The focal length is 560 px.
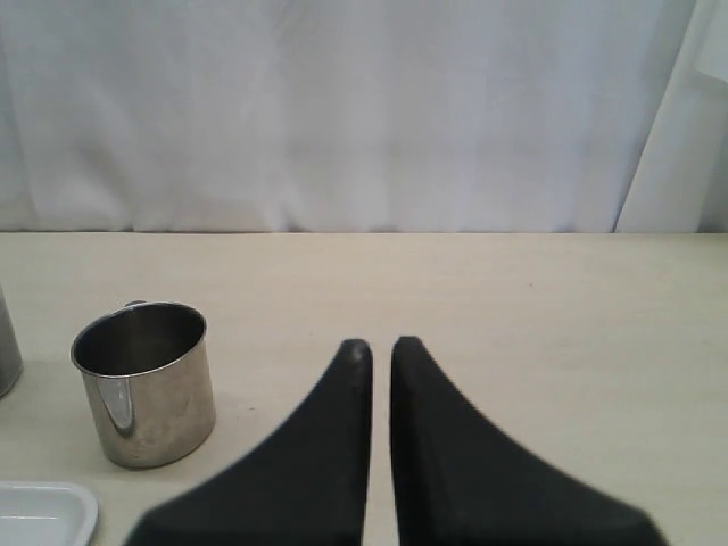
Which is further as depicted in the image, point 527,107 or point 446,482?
point 527,107

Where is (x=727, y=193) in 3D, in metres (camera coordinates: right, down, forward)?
(0.457, -0.072, 0.709)

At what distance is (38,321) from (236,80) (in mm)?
323

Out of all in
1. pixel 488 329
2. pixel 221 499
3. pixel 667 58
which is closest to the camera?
pixel 221 499

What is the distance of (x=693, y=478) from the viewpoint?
379 millimetres

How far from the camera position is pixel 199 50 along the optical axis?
621 millimetres

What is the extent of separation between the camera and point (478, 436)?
0.253ft

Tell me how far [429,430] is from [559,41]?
63.0 cm

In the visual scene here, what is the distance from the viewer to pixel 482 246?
69.7 centimetres

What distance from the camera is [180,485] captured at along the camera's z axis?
1.204 feet

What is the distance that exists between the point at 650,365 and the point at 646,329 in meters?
0.060

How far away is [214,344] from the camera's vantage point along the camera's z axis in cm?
50.7

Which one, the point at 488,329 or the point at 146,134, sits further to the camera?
the point at 146,134

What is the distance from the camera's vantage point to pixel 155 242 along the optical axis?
697 mm

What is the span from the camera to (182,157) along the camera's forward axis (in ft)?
2.236

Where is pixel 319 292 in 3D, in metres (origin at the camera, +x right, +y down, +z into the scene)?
(-0.046, 0.044, 0.591)

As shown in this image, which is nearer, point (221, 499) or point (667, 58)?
point (221, 499)

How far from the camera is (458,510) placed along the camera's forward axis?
56 millimetres

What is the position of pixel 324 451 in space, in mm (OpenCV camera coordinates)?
(-5, 26, 72)

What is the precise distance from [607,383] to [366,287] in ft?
0.821

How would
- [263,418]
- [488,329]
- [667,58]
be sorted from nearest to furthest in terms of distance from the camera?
1. [263,418]
2. [488,329]
3. [667,58]

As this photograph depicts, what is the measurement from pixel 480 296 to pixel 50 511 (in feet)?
1.353

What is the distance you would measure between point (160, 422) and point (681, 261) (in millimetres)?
601
